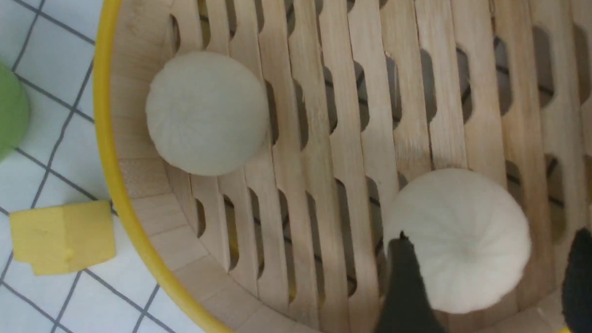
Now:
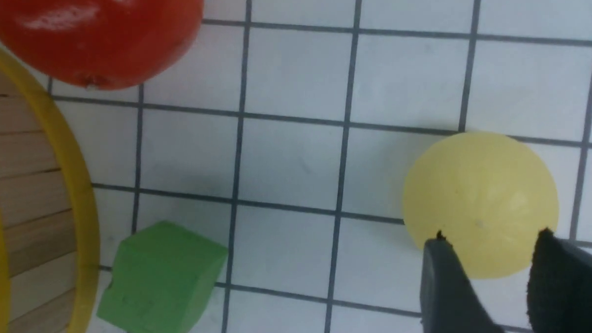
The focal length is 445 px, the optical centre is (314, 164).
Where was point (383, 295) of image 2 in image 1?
out of view
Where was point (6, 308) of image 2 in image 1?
out of view
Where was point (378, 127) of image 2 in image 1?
out of view
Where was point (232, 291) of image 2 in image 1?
out of view
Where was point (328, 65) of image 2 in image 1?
out of view
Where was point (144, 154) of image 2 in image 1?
out of view
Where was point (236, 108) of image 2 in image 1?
out of view
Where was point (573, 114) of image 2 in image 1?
out of view
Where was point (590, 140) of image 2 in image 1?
out of view
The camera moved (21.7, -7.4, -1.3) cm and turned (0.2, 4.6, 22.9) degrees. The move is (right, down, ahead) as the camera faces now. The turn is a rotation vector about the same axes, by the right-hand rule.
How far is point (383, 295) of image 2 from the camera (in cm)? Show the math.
Match in image 1: out of view, so can't triangulate
Estimated depth ≈ 19.8 cm
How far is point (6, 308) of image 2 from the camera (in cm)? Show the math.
Match in image 1: out of view, so can't triangulate
Estimated depth ≈ 16.5 cm
